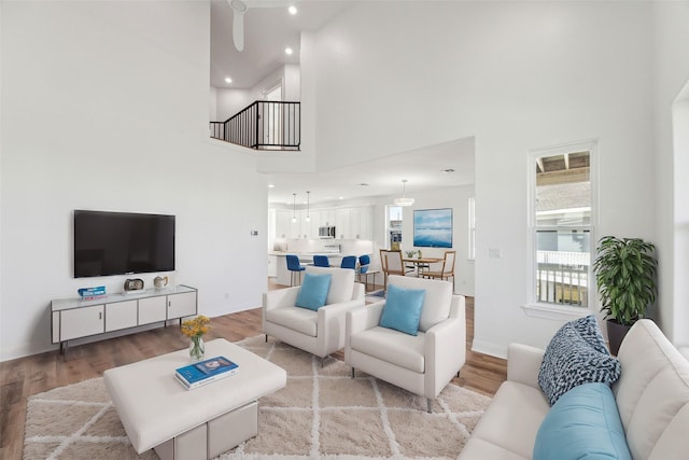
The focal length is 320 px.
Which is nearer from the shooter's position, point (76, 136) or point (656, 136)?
point (656, 136)

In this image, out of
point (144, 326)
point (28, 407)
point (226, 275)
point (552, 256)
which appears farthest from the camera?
point (226, 275)

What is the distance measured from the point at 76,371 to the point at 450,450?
11.5 feet

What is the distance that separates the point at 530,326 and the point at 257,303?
428cm

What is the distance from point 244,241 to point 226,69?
4482mm

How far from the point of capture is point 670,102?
2.25 m

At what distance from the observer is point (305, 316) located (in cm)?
350

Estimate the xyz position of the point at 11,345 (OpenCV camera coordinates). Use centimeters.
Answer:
(-361, 125, 342)

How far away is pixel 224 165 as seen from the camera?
5262 millimetres

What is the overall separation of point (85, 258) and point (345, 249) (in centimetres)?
700

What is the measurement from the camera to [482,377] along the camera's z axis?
3.00m

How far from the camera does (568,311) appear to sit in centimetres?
312

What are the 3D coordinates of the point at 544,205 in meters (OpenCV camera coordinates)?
(2.12, -0.26, 3.35)

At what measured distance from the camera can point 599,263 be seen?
2857 mm

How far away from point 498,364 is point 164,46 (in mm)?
6010

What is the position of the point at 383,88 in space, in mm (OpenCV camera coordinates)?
(577, -2070, 4633)

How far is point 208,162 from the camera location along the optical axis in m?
5.06

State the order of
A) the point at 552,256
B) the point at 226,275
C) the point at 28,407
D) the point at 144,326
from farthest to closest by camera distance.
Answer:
the point at 226,275
the point at 144,326
the point at 552,256
the point at 28,407

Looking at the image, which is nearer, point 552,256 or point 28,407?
point 28,407

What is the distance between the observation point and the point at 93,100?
396 centimetres

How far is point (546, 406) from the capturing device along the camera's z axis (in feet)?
5.48

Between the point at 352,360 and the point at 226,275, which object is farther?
the point at 226,275

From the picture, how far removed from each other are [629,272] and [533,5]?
2.80 metres
